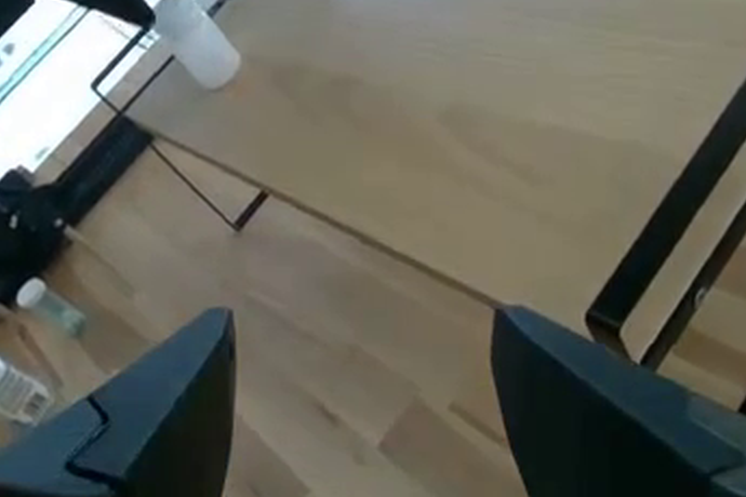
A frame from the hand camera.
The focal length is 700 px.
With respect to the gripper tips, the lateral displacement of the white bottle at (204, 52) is 3 in to the left.
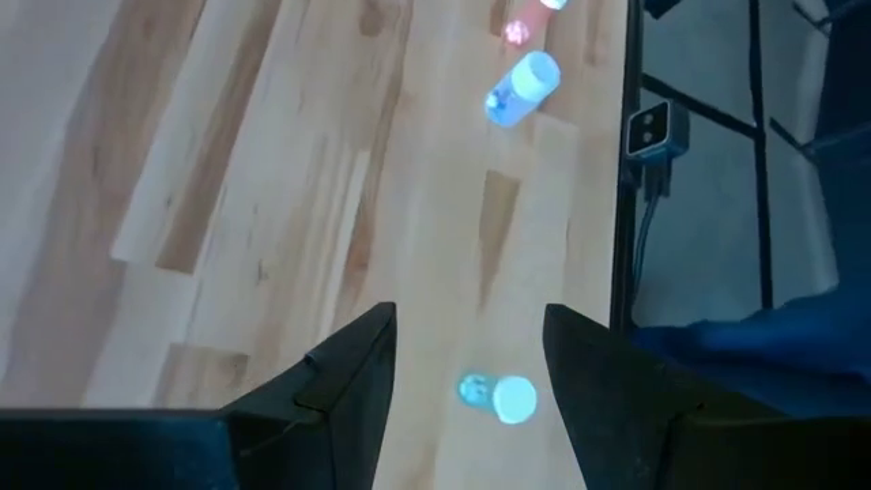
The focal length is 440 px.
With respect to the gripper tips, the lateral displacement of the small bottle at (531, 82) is 2 in to the right.
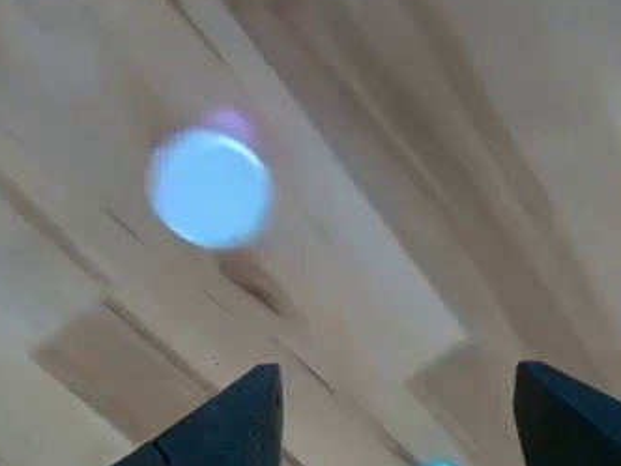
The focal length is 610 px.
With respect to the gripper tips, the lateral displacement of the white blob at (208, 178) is 2 in to the left.
